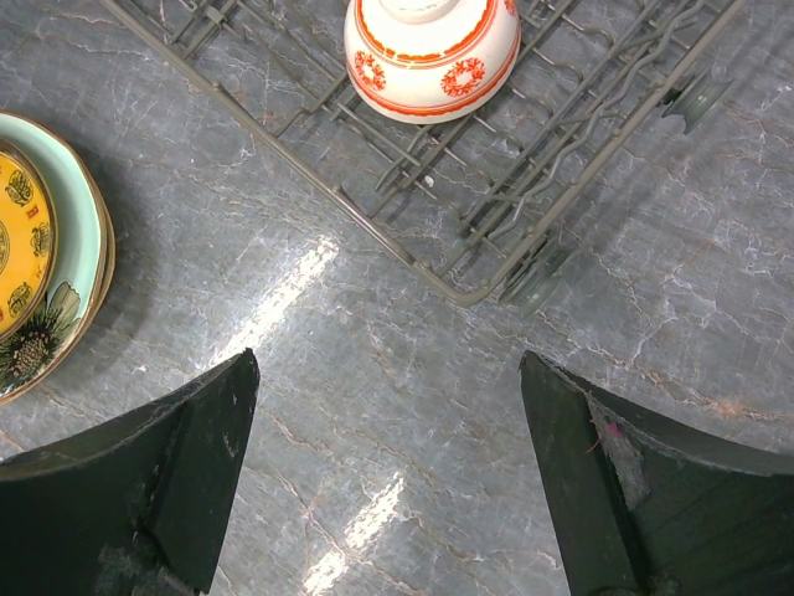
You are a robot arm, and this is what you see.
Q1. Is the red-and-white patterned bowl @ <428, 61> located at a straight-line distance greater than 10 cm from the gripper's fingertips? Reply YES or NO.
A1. YES

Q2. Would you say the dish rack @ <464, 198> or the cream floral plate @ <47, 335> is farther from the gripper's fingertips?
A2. the cream floral plate

